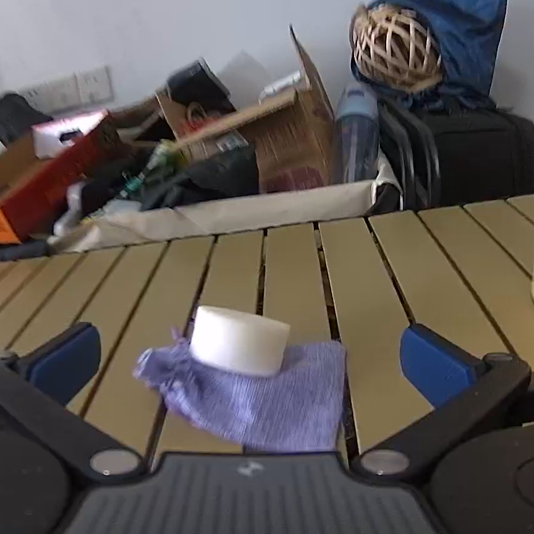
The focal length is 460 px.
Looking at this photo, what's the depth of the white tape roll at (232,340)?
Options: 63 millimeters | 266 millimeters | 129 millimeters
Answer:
266 millimeters
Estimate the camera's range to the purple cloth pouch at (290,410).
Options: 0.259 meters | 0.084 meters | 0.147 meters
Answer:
0.259 meters
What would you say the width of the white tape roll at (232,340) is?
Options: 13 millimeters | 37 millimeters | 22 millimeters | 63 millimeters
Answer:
37 millimeters
